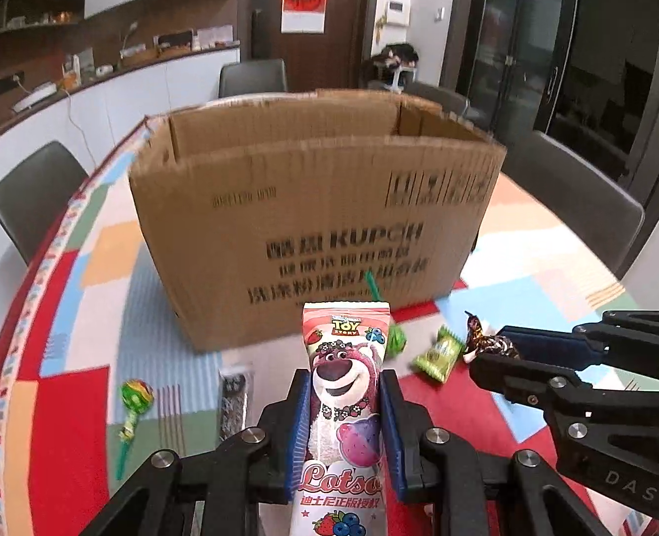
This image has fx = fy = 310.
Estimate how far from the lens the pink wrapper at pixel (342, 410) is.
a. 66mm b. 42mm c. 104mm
c. 104mm
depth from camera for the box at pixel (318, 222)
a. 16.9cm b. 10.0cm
a. 16.9cm
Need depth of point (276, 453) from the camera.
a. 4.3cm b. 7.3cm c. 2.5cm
b. 7.3cm
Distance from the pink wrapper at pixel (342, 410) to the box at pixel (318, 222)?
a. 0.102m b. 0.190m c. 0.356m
a. 0.102m
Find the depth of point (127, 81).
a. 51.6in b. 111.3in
a. 51.6in
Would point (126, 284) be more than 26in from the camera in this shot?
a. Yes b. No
b. No
